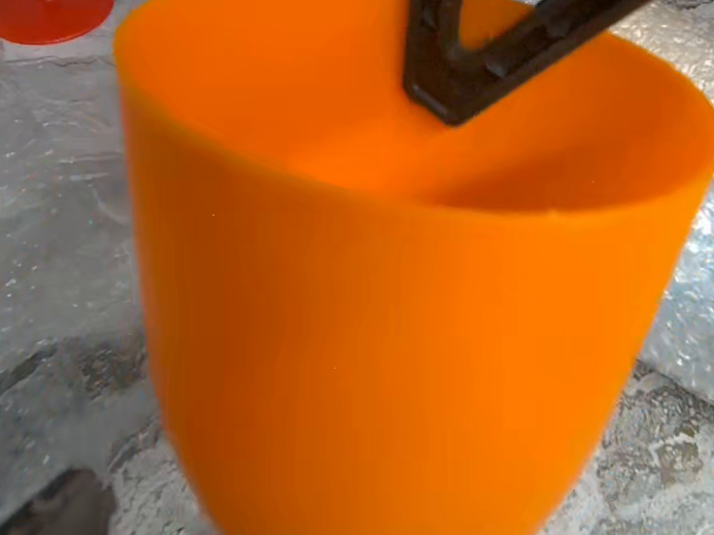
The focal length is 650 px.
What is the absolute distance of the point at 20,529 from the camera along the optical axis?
3.61 inches

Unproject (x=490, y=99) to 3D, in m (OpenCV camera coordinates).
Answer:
(0.028, -0.033, 0.130)

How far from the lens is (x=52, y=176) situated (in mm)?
355

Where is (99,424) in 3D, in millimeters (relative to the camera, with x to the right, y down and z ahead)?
(-101, 56, 290)

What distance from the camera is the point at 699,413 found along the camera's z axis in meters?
0.299

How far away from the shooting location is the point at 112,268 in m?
0.328

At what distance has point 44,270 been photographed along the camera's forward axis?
1.068ft

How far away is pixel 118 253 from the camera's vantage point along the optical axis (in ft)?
1.090

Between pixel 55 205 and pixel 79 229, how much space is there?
0.79 inches

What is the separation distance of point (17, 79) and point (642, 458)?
0.382 m

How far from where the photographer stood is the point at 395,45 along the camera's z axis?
14.3cm

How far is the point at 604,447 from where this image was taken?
0.291 metres

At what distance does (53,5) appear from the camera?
424 millimetres

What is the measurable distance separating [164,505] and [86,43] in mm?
271

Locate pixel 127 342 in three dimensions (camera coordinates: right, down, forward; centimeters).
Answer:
(-9.8, 2.7, 30.9)
